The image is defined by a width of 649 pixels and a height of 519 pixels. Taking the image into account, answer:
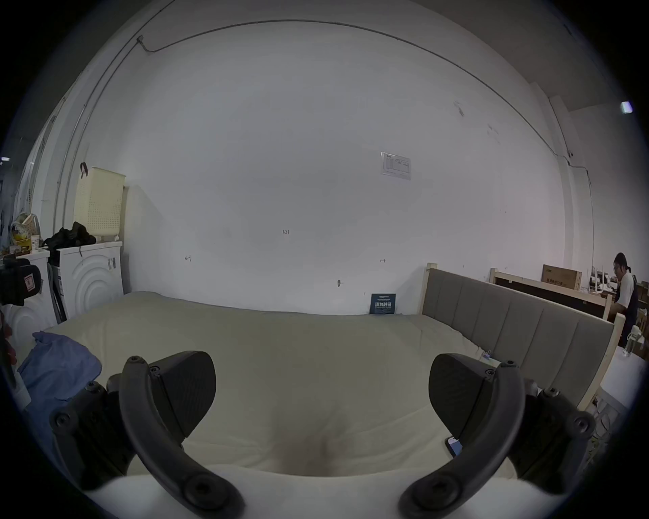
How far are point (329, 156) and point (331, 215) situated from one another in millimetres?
377

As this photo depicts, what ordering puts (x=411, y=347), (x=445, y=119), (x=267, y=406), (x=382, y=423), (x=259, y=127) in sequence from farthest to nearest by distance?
(x=445, y=119)
(x=259, y=127)
(x=411, y=347)
(x=267, y=406)
(x=382, y=423)

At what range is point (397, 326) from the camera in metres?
0.946

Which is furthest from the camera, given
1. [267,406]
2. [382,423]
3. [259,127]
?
[259,127]

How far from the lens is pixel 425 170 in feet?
3.777

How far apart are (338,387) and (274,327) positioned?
473 mm

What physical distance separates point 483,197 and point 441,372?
1.855 metres

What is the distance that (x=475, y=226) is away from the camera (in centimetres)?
124.3

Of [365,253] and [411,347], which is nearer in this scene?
[411,347]

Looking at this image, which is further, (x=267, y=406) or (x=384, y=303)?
(x=384, y=303)

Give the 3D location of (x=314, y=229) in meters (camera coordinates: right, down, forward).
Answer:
(-0.061, -0.180, 1.114)

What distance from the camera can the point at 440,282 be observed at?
39.72 inches

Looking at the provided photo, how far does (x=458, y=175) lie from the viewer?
1.183m

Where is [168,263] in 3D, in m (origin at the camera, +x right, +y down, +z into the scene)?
(-1.058, 0.025, 1.022)

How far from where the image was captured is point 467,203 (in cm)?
121.5

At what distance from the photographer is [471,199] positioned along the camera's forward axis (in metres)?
1.216

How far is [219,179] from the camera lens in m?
1.012

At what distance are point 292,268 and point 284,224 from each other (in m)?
0.261

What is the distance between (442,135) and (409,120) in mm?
309

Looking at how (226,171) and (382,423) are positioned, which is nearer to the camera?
(382,423)

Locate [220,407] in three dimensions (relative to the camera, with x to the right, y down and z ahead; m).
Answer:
(-0.265, 0.374, 0.344)

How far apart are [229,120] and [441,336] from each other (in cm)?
179.6

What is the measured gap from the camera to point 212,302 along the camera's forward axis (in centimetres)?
108.1
